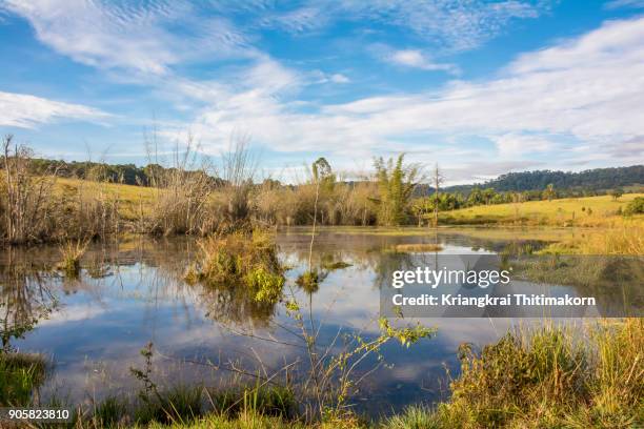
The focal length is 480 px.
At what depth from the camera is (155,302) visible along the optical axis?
412 inches

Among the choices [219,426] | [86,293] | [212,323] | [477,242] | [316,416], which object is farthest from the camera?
[477,242]

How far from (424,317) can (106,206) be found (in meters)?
22.6

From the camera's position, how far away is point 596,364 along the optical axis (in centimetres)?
572

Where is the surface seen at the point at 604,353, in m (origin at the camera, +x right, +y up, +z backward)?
(3.09, -1.53, -5.25)

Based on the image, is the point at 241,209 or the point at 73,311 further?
the point at 241,209

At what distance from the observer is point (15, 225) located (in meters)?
19.6

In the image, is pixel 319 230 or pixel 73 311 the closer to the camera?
pixel 73 311

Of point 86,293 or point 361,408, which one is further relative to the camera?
point 86,293

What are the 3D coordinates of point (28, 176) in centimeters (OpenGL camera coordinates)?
(-1242, 163, -2033)

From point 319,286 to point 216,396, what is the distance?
276 inches

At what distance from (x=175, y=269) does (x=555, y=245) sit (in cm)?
1583

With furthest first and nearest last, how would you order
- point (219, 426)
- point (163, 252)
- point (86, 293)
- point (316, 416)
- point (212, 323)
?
point (163, 252) → point (86, 293) → point (212, 323) → point (316, 416) → point (219, 426)

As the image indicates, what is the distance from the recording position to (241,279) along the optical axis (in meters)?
12.7

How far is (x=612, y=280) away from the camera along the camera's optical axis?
41.2 ft

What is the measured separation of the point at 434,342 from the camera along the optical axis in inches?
300

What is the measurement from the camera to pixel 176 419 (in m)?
4.76

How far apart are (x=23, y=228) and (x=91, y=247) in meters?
2.70

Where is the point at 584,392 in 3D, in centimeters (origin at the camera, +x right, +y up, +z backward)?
(285, -193, -520)

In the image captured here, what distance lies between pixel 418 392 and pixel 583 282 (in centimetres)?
884

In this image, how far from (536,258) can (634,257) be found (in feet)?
9.72

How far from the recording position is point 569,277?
13.1m

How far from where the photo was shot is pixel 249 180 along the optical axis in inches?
1069
